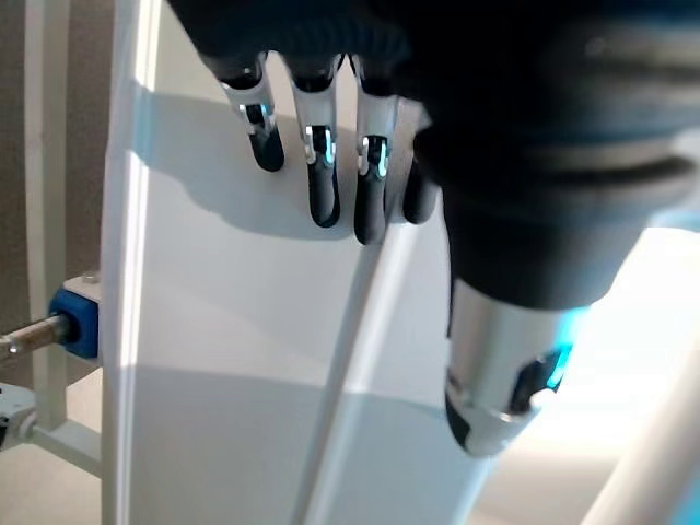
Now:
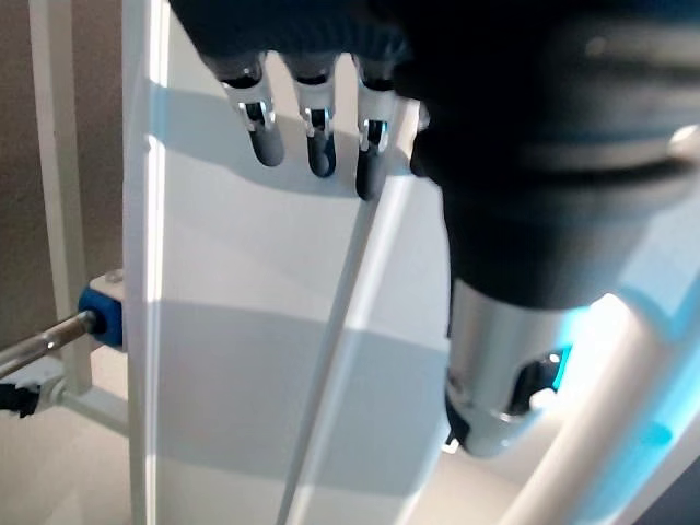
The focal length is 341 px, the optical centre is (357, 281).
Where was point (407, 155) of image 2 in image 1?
hidden
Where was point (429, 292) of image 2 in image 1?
hidden
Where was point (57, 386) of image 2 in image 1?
[27, 420]
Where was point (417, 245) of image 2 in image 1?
hidden
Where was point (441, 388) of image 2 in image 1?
hidden
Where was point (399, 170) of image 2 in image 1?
hidden
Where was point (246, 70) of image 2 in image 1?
on the gripper
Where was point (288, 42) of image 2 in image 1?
on the gripper
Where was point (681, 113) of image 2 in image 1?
on the gripper
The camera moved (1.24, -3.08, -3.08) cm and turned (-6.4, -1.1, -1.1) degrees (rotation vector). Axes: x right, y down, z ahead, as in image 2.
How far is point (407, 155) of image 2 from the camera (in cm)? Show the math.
In image 1: hidden, so can't triangulate
Estimated depth ≈ 14.3 cm
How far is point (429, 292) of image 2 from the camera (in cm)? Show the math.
In image 1: hidden, so can't triangulate
Estimated depth ≈ 16.0 cm
